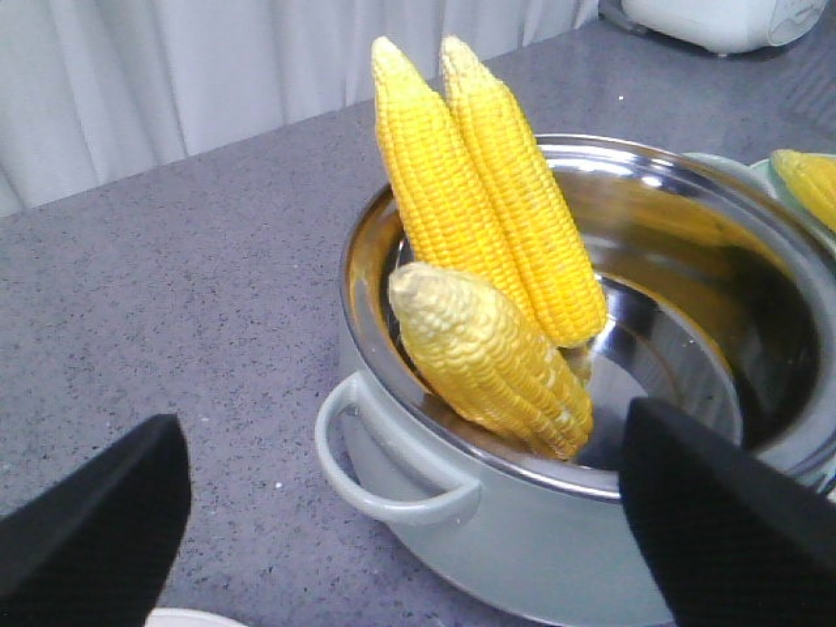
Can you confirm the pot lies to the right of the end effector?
yes

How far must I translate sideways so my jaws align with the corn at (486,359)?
2.8 cm to the right

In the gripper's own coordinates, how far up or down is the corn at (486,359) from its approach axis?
3.0 cm down

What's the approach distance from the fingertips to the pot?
about 23.4 cm

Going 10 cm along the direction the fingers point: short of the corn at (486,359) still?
no

